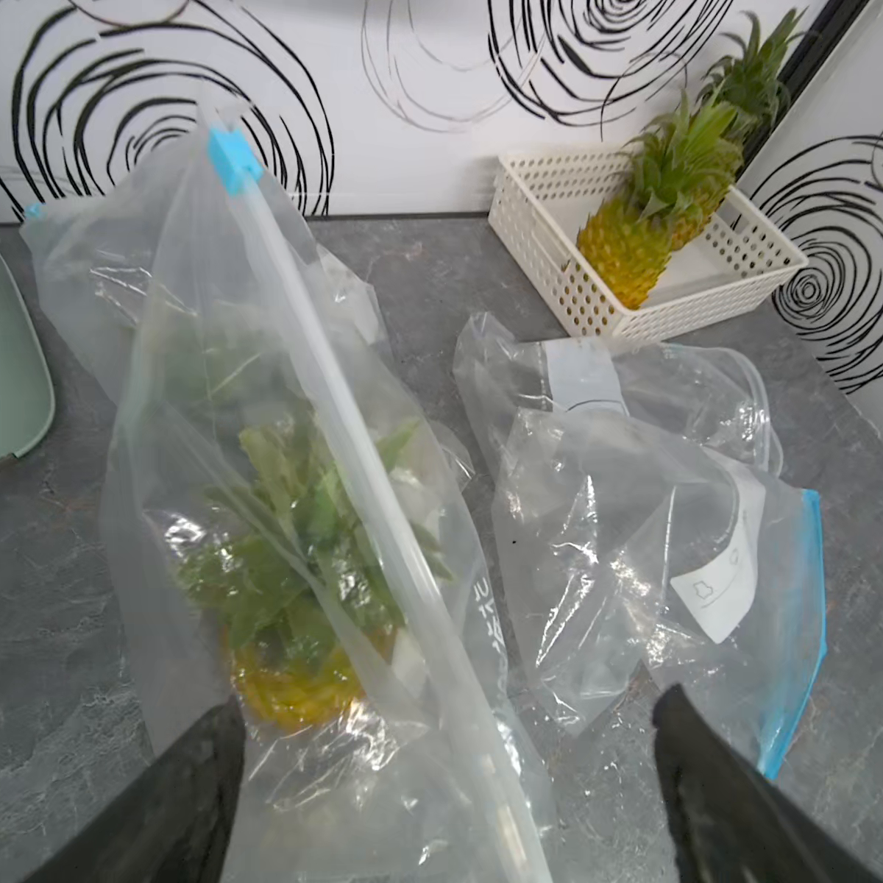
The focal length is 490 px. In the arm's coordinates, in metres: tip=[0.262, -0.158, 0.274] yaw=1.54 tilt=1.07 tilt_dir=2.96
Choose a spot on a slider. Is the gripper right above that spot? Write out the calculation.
Slider: at (229, 157)
Going straight down, the gripper lands at: (332, 771)
Offset right in the picture ≈ -0.064 m
Offset up in the picture ≈ 0.122 m
Picture right, in the arm's axes = (cos(yaw), sin(yaw)) = (cos(1.54), sin(1.54)) = (0.031, 1.000)
Picture up, in the arm's axes = (-sin(yaw), cos(yaw)) = (-1.000, 0.031)
Move = offset right × picture right + offset up × picture up = -0.064 × (0.031, 1.000) + 0.122 × (-1.000, 0.031) = (-0.124, -0.060) m
Goal = tip + move = (0.262, -0.158) + (-0.124, -0.060) = (0.138, -0.218) m
Length of the move = √((-0.124)² + (-0.060)²) = 0.138 m
Lined up (within 0.02 m)? 0.138 ≥ 0.02, so no
